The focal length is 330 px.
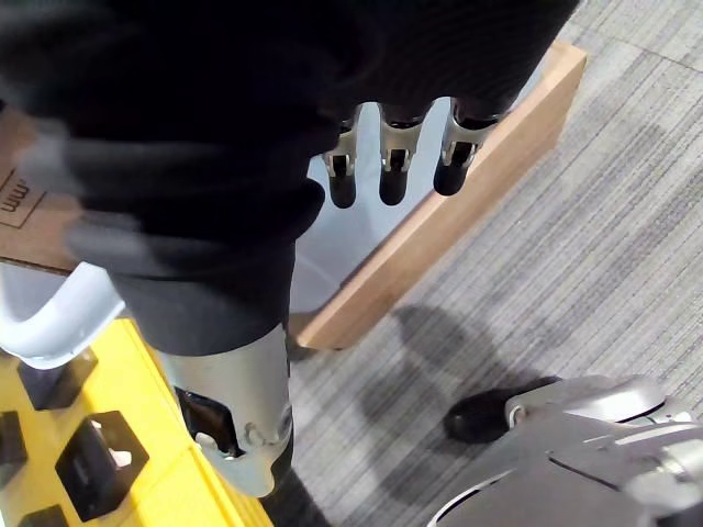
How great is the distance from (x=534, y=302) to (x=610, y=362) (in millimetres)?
129

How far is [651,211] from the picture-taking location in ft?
1.65

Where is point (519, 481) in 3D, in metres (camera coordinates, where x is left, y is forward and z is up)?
(-0.091, 0.172, -0.107)

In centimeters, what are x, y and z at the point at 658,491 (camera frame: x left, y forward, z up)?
(-12.0, 12.3, -8.2)

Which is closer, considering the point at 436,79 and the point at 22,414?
the point at 436,79

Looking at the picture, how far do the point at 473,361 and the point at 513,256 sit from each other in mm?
190

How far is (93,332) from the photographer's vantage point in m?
0.17

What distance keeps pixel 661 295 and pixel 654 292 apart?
10mm

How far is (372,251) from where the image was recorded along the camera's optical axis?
1.448 ft

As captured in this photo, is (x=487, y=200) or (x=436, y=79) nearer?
(x=436, y=79)

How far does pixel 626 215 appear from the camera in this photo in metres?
0.51

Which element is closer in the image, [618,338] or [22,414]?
[618,338]

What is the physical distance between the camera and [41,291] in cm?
22.4

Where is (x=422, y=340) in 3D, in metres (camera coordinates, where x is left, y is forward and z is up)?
(-0.142, 0.595, -0.116)

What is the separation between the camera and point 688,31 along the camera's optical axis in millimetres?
525

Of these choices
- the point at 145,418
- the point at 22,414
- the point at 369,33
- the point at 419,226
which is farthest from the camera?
the point at 22,414

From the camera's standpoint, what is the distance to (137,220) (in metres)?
0.05

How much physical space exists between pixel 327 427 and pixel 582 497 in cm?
55.0

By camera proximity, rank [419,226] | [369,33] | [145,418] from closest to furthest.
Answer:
[369,33]
[419,226]
[145,418]

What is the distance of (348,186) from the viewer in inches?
5.70

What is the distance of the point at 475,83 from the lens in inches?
2.53

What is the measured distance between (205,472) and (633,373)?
2.036 ft

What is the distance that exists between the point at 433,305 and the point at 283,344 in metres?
0.56
